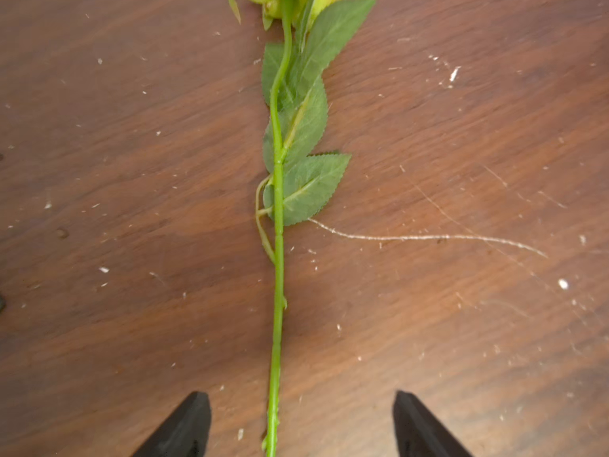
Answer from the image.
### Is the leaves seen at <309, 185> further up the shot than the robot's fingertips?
yes

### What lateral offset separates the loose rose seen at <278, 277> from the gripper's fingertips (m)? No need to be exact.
0.01 meters left

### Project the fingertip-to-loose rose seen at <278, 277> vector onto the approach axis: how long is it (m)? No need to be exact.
0.06 meters

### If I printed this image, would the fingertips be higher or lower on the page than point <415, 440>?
higher

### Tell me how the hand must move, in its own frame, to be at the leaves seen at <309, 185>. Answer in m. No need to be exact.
0.01 meters right, 0.05 meters up and 0.09 meters forward

